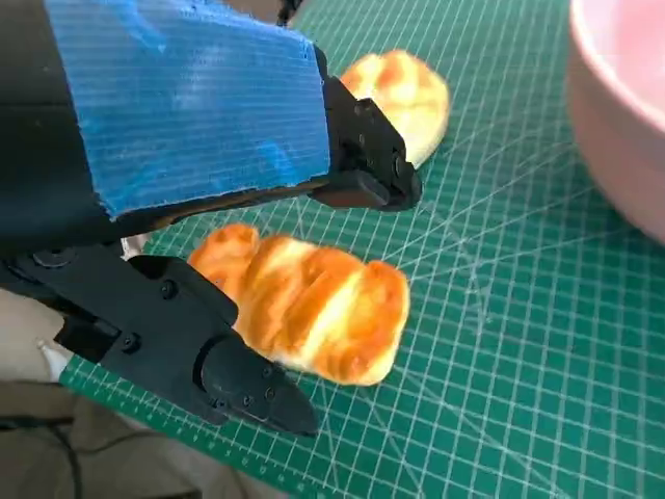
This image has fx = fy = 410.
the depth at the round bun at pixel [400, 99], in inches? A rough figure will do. roughly 9 inches
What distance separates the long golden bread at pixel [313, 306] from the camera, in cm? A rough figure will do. roughly 16 centimeters
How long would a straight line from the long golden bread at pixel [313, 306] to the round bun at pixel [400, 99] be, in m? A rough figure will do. roughly 0.14 meters
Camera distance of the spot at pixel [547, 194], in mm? roughly 229 millimeters
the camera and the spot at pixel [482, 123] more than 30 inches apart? no
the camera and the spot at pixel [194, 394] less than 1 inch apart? no
